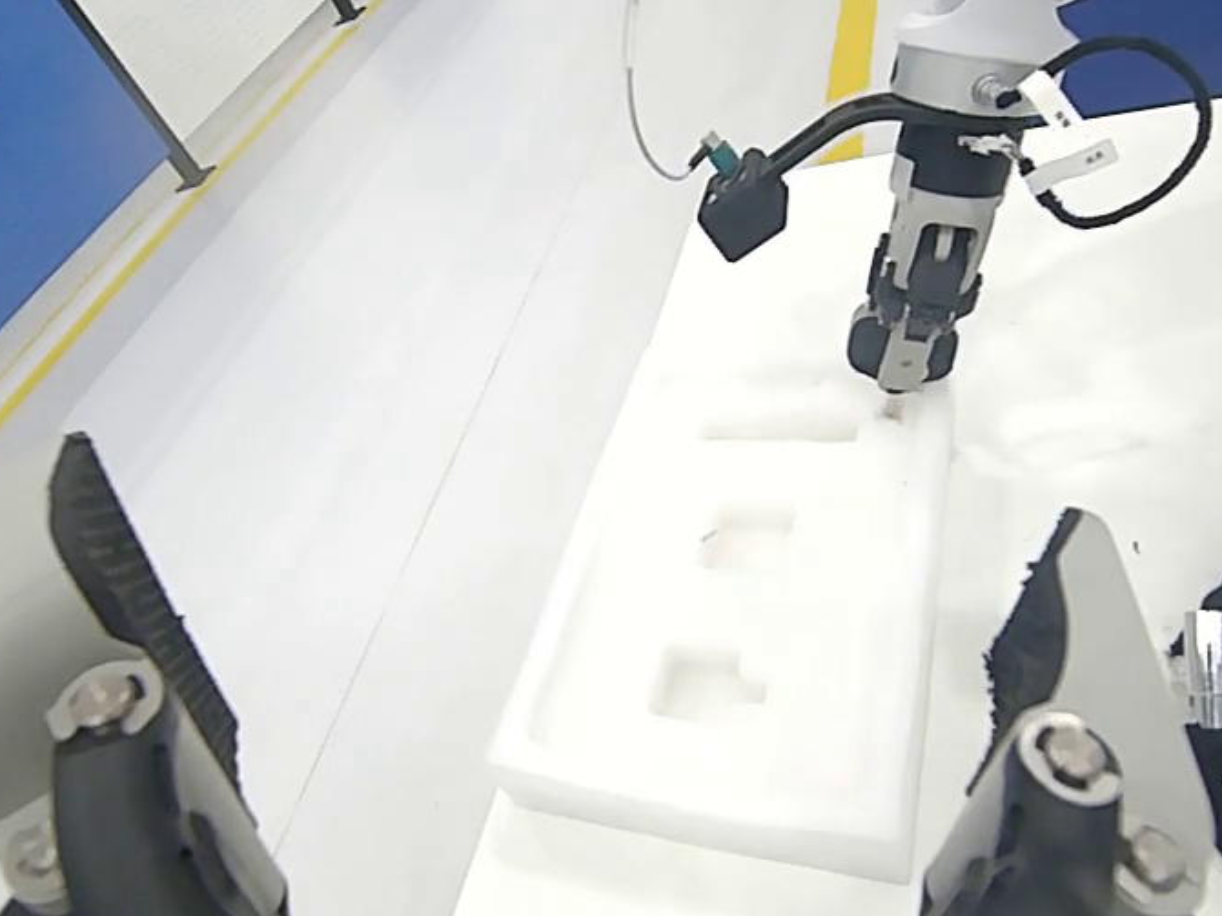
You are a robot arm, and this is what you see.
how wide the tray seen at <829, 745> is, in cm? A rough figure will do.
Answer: 20
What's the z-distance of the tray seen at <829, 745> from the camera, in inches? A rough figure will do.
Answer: 15
